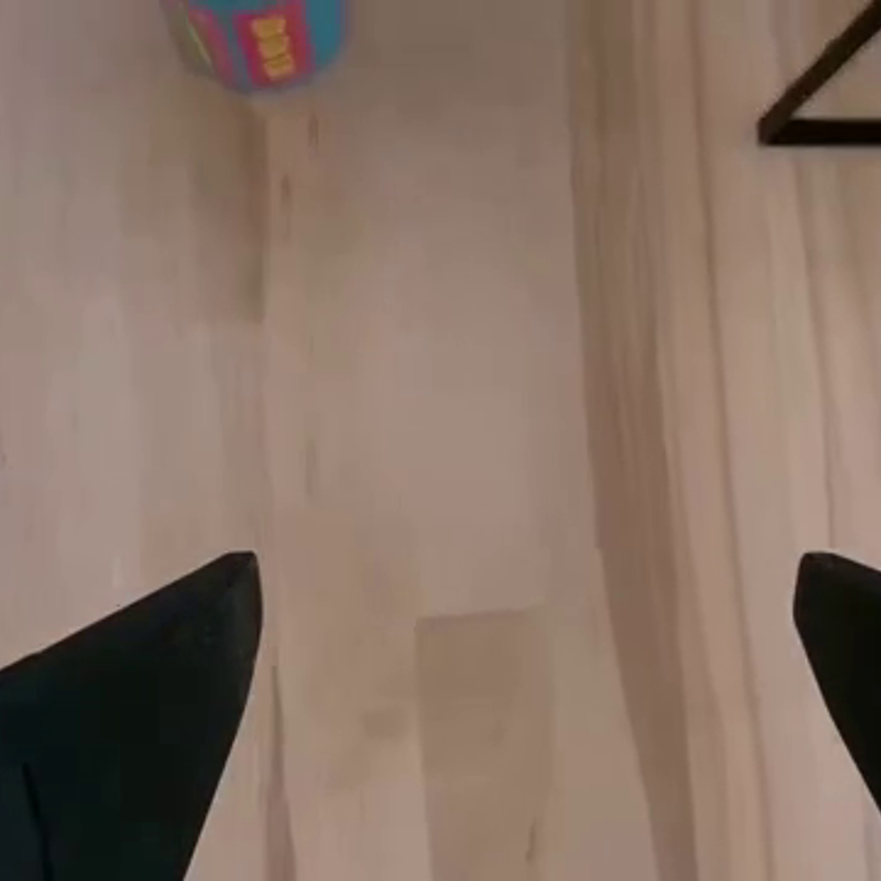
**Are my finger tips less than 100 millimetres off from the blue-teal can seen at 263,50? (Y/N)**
N

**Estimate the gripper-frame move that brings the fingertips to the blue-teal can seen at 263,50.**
left: 77 millimetres, up: 85 millimetres and forward: 186 millimetres

